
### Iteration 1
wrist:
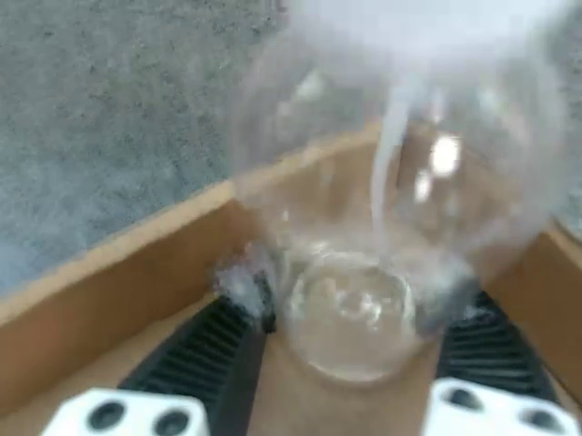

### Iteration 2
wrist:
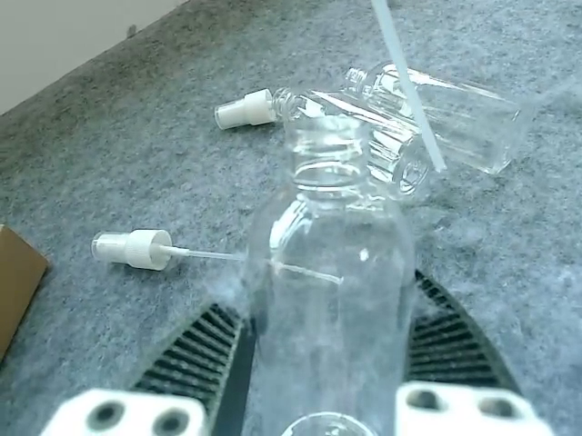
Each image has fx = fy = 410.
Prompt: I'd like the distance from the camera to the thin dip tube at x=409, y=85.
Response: The thin dip tube at x=409, y=85 lies at roughly 0.238 m from the camera.

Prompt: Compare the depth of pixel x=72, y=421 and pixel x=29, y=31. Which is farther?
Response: Between pixel x=72, y=421 and pixel x=29, y=31, the more distant from the lens is pixel x=29, y=31.

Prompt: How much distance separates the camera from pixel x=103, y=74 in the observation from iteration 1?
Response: The depth of pixel x=103, y=74 in the observation from iteration 1 is 0.190 m.

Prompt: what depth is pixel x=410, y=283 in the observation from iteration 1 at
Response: Pixel x=410, y=283 in the observation from iteration 1 is at a depth of 0.115 m.

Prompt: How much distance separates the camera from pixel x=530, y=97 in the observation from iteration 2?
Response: The estimated depth of pixel x=530, y=97 in the observation from iteration 2 from the camera is 0.259 m.

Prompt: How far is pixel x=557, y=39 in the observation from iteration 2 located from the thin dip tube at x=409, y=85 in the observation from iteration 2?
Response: A string stretched from pixel x=557, y=39 in the observation from iteration 2 to the thin dip tube at x=409, y=85 in the observation from iteration 2 would measure 0.137 m.

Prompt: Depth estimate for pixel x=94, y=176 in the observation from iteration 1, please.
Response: The range from the camera to pixel x=94, y=176 in the observation from iteration 1 is 0.162 m.

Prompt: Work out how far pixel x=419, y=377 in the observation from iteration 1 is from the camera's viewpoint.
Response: Pixel x=419, y=377 in the observation from iteration 1 has a depth from the camera of 0.116 m.

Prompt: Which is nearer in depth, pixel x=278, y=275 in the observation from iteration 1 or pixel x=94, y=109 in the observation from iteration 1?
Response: In the comparison between pixel x=278, y=275 in the observation from iteration 1 and pixel x=94, y=109 in the observation from iteration 1, the closer to the camera is pixel x=278, y=275 in the observation from iteration 1.

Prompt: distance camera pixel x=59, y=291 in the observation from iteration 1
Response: The depth of pixel x=59, y=291 in the observation from iteration 1 is 0.096 m.

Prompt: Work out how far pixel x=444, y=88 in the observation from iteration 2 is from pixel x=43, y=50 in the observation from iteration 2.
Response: The straight-line distance between pixel x=444, y=88 in the observation from iteration 2 and pixel x=43, y=50 in the observation from iteration 2 is 0.367 m.

